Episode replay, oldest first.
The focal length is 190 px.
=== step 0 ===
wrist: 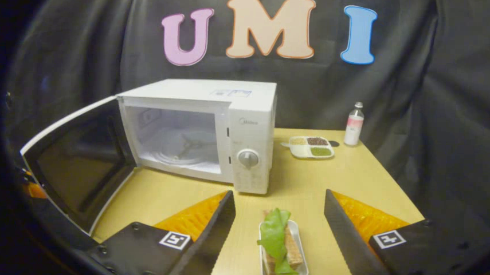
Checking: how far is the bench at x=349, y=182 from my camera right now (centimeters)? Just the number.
47.6

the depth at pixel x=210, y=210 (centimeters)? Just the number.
12.1

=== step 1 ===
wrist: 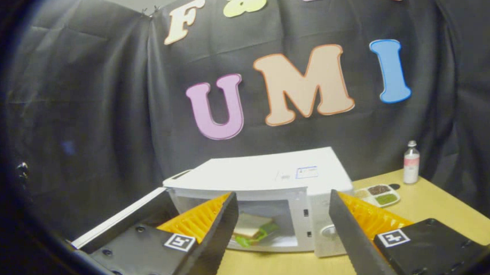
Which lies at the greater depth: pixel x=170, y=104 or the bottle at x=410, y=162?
pixel x=170, y=104

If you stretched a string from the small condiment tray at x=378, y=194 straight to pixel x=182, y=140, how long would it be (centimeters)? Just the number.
88.2

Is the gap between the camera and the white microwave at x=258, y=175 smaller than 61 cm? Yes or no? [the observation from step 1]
Yes

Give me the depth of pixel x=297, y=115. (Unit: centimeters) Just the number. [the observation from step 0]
80.0

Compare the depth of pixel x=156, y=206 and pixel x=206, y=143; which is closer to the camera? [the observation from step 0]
pixel x=156, y=206

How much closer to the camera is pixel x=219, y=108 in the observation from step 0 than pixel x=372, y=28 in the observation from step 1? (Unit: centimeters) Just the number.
11.5

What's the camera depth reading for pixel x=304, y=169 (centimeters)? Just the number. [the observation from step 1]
42.7

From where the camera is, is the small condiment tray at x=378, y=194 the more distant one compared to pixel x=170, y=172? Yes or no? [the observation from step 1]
No

